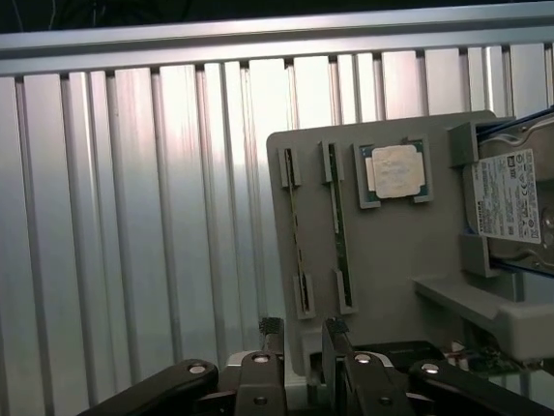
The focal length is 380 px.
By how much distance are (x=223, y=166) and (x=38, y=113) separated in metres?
0.173

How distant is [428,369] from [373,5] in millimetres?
1282

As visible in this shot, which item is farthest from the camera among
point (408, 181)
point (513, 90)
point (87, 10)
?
point (87, 10)

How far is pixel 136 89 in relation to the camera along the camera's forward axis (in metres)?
0.342

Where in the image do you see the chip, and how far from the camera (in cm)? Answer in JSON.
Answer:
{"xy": [395, 171], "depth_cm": 32.2}

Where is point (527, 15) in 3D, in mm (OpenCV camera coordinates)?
(228, -175, 344)

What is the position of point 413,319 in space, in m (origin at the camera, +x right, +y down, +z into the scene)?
(0.121, 0.099, 0.333)

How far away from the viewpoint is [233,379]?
0.340 feet

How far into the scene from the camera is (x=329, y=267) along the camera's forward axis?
0.332 m

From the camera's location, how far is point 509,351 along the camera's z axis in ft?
0.670

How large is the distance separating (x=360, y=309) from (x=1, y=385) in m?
0.327

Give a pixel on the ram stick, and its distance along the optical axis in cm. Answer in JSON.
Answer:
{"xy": [339, 225], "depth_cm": 32.0}

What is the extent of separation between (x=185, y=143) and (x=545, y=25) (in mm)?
347

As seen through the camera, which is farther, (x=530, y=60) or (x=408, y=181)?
(x=530, y=60)

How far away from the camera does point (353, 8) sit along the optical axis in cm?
116.4

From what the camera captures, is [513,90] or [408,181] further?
[513,90]

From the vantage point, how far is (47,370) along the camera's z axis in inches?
13.31

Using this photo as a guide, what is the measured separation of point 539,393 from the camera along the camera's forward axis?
1.140 feet

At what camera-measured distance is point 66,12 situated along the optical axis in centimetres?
120.9
